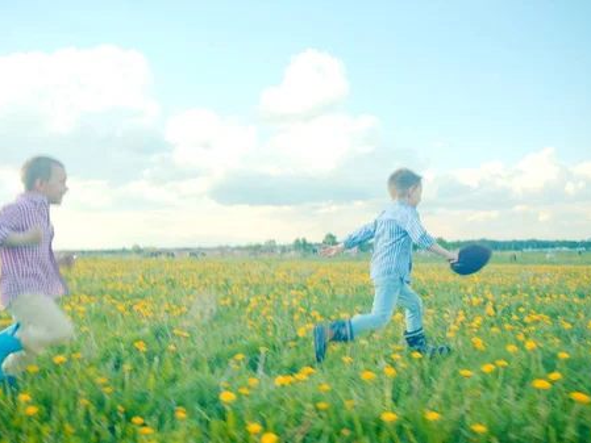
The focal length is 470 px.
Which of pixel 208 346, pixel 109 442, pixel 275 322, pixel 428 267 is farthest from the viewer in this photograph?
pixel 428 267

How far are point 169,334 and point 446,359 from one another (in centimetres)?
246

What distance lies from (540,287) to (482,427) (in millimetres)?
7790

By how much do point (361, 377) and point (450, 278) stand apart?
29.6 feet

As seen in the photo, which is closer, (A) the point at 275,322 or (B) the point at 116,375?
(B) the point at 116,375

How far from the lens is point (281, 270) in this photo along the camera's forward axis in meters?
13.7

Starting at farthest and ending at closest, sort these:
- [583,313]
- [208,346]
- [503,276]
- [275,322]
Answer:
1. [503,276]
2. [583,313]
3. [275,322]
4. [208,346]

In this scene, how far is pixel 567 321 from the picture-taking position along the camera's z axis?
5.52 m

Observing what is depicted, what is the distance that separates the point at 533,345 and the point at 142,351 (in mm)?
3107

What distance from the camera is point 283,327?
4.70m

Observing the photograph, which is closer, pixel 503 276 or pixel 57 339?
pixel 57 339

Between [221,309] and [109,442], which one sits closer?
[109,442]

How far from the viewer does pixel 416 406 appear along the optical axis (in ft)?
8.57

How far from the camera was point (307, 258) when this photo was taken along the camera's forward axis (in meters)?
28.2

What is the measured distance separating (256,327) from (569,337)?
116 inches

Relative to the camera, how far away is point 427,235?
161 inches

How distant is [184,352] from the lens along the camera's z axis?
3.79 meters

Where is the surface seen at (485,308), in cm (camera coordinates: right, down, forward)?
(250, 115, 645)

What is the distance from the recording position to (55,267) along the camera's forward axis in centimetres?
329

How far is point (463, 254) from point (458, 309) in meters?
2.21

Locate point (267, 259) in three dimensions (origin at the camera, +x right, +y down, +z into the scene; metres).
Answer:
(-1.43, 1.96, 24.22)

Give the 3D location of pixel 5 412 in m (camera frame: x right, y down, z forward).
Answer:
(-1.61, 1.06, 2.54)

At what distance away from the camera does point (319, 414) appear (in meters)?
2.60
